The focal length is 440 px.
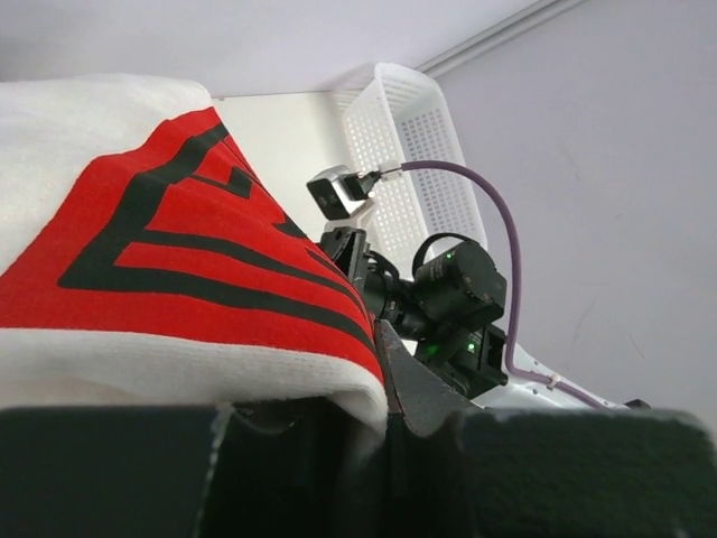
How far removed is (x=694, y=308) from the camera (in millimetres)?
770

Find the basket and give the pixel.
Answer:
[409, 146]

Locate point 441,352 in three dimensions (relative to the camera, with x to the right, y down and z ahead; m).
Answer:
(0.074, 0.070, 0.393)

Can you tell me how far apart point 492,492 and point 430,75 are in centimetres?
88.5

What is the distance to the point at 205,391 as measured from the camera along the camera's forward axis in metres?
0.08

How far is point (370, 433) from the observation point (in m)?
0.08

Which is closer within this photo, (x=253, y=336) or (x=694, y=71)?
(x=253, y=336)

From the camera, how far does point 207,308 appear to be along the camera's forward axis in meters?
0.09

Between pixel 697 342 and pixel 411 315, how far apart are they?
69.4cm

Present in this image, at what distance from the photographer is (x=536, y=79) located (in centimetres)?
76.9

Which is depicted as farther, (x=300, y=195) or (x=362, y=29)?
(x=300, y=195)

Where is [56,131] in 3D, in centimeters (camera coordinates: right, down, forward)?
(-11.9, -5.6, 17.8)

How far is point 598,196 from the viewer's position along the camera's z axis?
0.79 meters

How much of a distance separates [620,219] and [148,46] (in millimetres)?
764

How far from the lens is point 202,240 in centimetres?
11.6

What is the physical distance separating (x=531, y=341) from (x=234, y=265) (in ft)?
3.04

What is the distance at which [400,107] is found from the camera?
2.723 ft

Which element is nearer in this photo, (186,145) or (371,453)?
(371,453)
